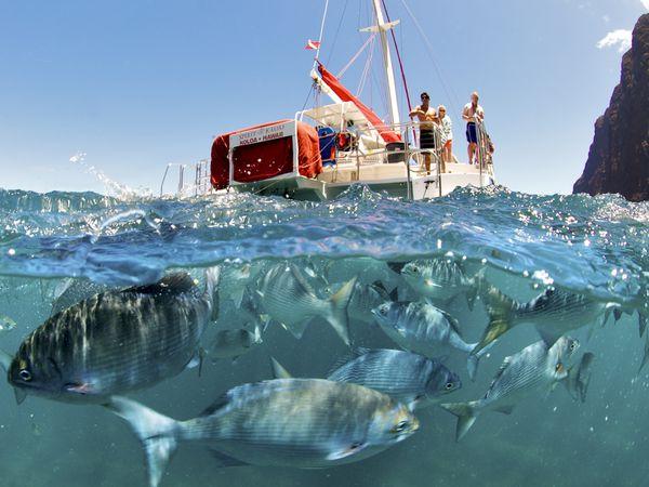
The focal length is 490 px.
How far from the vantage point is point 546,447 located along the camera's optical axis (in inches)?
588

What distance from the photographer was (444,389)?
4.57 meters

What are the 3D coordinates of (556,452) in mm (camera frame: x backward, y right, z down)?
(-15594, 7348, 6629)

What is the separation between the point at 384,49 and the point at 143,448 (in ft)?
76.1

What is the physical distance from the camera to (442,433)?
1697cm

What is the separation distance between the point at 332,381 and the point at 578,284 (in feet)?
19.8

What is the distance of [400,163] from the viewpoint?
14.2 m

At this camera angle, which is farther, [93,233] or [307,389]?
[93,233]

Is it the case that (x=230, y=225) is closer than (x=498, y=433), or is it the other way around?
(x=230, y=225)

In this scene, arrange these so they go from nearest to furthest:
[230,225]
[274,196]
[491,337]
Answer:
[491,337]
[230,225]
[274,196]

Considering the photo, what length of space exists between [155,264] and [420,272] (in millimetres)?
4048

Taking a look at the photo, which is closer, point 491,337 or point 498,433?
point 491,337

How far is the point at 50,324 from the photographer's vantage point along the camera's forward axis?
373 cm

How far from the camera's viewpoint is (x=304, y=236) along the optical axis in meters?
7.85

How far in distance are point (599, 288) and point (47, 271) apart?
31.3 ft

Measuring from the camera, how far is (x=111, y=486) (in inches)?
441

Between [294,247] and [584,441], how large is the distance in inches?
994

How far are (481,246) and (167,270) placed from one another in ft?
15.9

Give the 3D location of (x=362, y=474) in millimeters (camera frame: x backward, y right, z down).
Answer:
(-10562, 824, 4954)

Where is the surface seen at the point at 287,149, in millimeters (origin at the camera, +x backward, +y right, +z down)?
(-12867, -975, -2445)

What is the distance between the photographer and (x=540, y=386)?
568 centimetres

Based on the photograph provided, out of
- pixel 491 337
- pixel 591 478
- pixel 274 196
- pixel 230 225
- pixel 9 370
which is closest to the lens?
pixel 9 370

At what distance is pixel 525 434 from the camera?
17609 mm
